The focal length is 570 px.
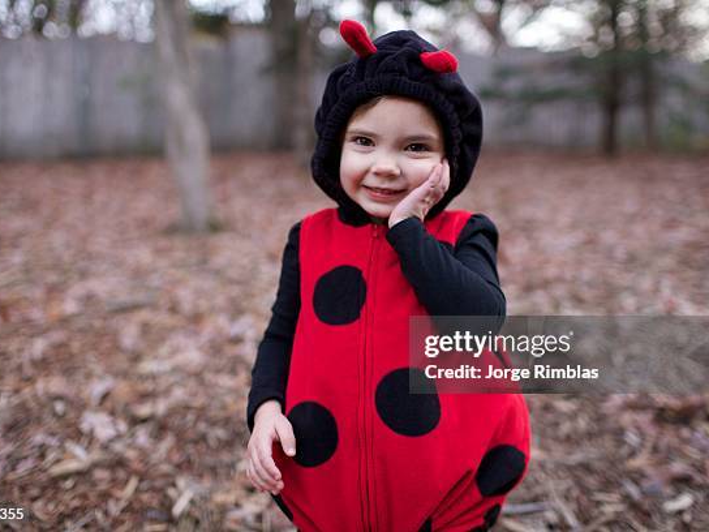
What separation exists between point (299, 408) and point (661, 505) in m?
1.76

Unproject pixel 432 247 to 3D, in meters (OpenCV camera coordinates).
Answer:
(0.17, -0.04, 1.28)

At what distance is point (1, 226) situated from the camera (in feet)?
18.7

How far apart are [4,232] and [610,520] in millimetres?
5632

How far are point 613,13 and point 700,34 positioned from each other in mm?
1661

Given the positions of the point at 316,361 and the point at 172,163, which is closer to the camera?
the point at 316,361

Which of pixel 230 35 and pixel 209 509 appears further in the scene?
pixel 230 35

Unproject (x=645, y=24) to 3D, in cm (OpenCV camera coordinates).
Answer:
(452, -375, 905)

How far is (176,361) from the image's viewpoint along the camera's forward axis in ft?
10.7

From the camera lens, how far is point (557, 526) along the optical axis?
7.49 ft

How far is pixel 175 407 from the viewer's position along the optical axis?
2.90m

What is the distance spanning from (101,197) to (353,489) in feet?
22.4

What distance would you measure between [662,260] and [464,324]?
3920 mm

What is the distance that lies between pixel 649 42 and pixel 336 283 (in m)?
9.56

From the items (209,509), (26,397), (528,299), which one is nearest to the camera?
(209,509)

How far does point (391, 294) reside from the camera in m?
1.40

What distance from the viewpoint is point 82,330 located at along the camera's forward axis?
3554 millimetres

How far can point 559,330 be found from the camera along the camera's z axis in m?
3.57

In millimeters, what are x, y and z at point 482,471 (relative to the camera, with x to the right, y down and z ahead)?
(318, 509, 1435)

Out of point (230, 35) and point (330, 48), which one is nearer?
point (330, 48)

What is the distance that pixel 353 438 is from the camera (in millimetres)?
1366

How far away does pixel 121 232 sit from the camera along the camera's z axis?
5691 millimetres

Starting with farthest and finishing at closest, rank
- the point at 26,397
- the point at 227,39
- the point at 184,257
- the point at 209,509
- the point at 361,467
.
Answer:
the point at 227,39
the point at 184,257
the point at 26,397
the point at 209,509
the point at 361,467
